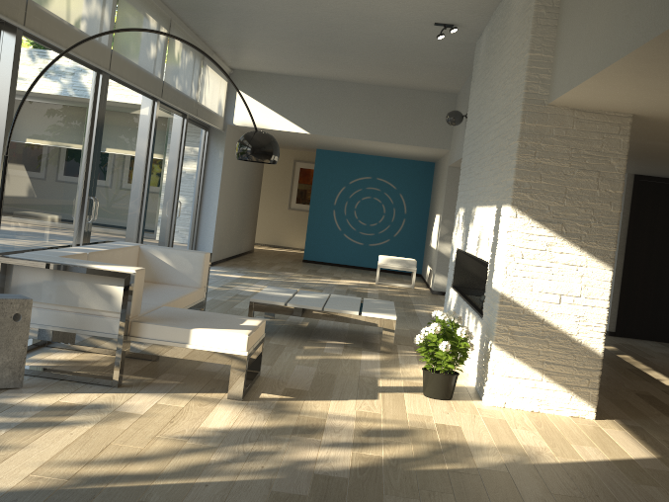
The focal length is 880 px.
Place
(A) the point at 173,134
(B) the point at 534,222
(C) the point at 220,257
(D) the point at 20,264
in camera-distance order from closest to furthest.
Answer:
1. (D) the point at 20,264
2. (B) the point at 534,222
3. (A) the point at 173,134
4. (C) the point at 220,257

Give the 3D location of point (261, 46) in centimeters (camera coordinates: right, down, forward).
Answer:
(-93, -260, 1105)

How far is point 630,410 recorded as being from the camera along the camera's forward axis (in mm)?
6090

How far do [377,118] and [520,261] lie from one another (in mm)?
7954

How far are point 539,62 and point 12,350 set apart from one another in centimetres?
357

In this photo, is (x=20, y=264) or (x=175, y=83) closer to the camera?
(x=20, y=264)

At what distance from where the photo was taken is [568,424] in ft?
17.7

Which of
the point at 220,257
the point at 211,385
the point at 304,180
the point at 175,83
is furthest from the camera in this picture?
the point at 304,180

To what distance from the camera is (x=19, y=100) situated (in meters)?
6.03

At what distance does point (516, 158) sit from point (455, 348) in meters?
1.28

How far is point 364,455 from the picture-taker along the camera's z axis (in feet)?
13.7

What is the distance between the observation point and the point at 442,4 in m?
7.74

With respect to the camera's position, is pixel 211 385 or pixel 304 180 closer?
pixel 211 385

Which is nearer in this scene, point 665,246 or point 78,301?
point 78,301

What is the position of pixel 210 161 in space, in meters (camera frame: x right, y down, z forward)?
(-1.90, -1.38, 13.41)

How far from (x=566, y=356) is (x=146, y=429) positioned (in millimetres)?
2777

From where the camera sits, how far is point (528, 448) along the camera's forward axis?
470 cm

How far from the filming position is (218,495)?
339cm

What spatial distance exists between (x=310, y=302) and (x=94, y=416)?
338cm

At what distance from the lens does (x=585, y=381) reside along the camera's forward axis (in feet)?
18.4

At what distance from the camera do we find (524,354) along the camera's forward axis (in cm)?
563

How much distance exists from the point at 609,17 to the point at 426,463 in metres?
2.30

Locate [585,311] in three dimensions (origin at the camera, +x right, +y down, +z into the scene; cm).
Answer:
(159, 38, 560)
